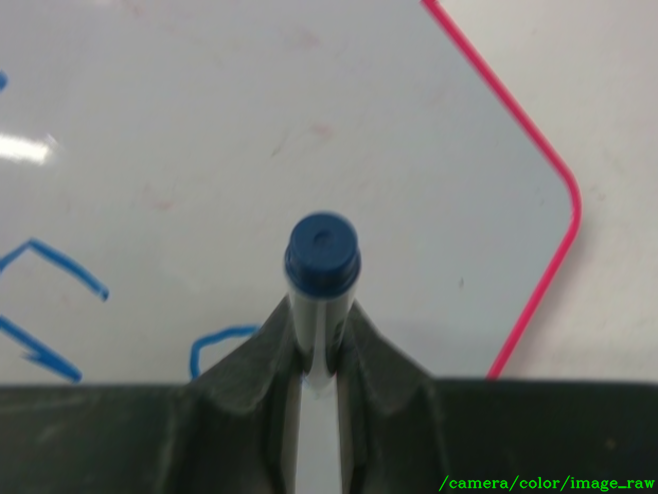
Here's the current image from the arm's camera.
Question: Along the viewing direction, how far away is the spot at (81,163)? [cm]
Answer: About 14.7 cm from the camera.

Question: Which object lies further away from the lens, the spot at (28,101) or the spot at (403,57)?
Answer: The spot at (403,57) is the more distant one.

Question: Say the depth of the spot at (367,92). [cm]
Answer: The camera is 18.9 cm from the spot at (367,92).

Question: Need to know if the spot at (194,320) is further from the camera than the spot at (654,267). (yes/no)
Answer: No.

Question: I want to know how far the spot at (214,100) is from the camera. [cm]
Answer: 16.4 cm or so.

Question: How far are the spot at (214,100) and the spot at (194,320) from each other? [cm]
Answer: Estimated: 7.9 cm.

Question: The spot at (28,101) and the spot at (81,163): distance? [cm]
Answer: Looks like 2.4 cm.

